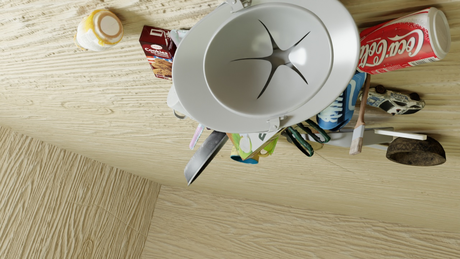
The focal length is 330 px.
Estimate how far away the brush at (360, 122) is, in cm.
55.3
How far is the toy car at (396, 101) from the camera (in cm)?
60.9
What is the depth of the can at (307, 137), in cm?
89.9
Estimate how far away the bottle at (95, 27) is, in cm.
58.1
